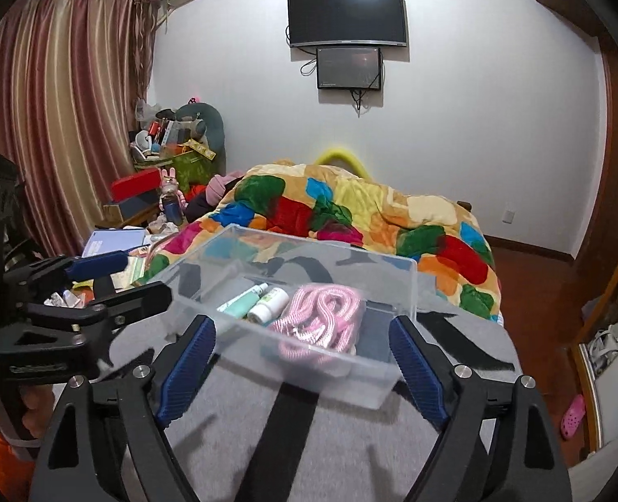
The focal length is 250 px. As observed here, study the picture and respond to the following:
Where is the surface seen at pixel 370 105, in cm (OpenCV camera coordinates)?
(39.7, -92.2, 138.9)

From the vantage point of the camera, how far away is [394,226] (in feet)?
2.532

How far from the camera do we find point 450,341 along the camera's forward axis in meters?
0.255

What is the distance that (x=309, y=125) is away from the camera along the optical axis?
1.571 metres

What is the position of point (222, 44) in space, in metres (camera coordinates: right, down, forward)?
(-0.625, -1.551, 1.342)

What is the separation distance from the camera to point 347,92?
138.3 cm

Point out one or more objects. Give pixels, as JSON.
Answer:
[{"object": "clear box", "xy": [305, 350]}]

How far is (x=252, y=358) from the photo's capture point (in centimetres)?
21.6

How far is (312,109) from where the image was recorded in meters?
1.501

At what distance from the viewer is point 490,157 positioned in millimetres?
1293

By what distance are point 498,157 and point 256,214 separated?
1.617 metres

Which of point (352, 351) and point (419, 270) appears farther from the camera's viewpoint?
point (419, 270)

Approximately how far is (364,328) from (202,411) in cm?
19.8

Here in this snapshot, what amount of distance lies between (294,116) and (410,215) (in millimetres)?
1215

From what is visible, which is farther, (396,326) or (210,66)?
(210,66)

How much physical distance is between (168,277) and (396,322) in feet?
0.786

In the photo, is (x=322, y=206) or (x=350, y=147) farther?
(x=350, y=147)

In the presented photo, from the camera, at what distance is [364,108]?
141.2 centimetres
